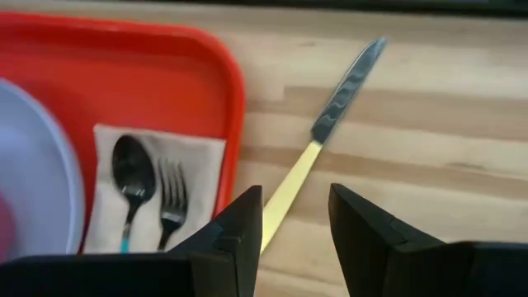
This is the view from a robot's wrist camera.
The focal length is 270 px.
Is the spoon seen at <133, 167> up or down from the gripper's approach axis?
down
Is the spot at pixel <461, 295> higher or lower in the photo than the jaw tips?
lower
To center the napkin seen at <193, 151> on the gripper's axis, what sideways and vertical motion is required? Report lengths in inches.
left by 2.9 inches, down by 0.9 inches
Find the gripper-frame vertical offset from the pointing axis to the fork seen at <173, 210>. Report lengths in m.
down by 0.074 metres
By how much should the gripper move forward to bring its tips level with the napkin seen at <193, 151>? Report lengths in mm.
111 millimetres
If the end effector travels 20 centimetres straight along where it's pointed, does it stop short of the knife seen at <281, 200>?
nope
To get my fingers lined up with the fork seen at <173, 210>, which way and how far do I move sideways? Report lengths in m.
left by 0.093 metres
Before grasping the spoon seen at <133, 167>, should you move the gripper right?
nope
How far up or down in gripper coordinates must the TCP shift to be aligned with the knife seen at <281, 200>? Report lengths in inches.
down by 2.5 inches
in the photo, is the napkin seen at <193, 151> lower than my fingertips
nope
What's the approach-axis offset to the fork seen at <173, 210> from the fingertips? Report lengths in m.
0.101 metres
